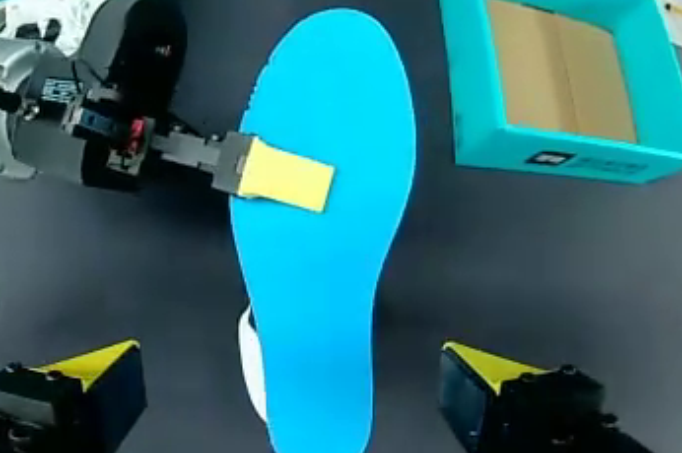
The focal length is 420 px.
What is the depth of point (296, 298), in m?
0.202
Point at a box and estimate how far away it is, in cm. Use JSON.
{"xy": [535, 20], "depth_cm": 55.2}
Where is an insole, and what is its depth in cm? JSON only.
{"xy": [330, 103], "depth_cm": 19.9}
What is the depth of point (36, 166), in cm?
20.0
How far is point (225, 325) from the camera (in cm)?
48.8
